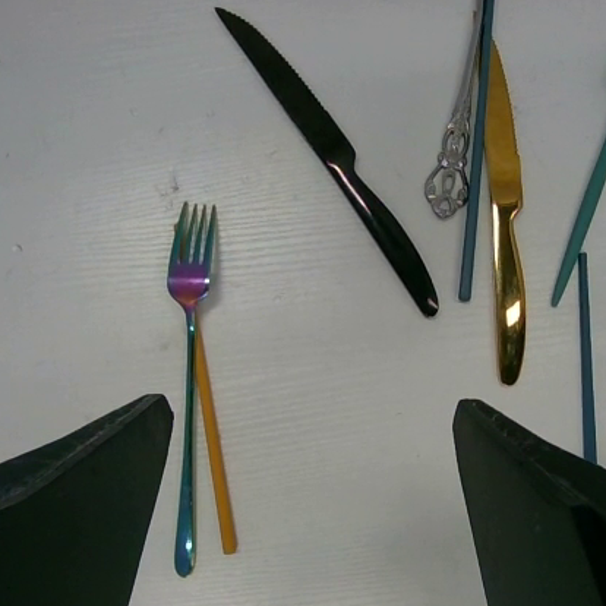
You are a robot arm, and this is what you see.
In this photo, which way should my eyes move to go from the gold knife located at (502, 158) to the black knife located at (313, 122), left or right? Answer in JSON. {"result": "left"}
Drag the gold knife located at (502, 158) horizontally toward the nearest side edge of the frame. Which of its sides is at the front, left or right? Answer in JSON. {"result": "right"}
